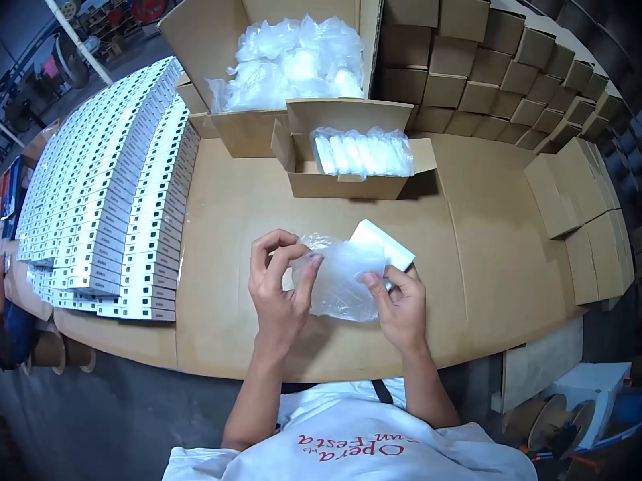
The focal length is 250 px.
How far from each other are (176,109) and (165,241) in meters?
0.35

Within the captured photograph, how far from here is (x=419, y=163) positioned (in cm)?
40.3

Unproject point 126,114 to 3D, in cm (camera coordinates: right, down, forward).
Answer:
(-45.3, -30.0, 39.1)

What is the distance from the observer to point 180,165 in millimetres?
477

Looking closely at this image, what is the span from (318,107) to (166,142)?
364 mm

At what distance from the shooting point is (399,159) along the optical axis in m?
0.41

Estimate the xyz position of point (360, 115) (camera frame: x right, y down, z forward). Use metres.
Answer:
(0.071, -0.220, 0.394)

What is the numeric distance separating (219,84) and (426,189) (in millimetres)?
489

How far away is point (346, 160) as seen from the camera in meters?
0.42

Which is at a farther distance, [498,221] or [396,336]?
[498,221]

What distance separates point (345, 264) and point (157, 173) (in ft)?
1.45

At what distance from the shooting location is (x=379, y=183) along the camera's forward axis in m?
0.49

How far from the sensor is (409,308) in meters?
0.28

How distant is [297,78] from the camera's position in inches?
16.20

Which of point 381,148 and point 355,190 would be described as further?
point 355,190

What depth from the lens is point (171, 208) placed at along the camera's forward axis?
1.466ft

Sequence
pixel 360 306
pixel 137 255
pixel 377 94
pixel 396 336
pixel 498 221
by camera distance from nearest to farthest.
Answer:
pixel 396 336 < pixel 360 306 < pixel 137 255 < pixel 377 94 < pixel 498 221

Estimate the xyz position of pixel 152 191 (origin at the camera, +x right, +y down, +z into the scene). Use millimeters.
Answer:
(-353, -105, 428)

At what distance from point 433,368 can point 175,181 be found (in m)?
0.59

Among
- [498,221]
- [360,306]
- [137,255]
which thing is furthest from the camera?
[498,221]

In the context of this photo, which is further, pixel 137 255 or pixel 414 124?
pixel 414 124

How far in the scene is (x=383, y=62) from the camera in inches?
14.29

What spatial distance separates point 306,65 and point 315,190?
263mm
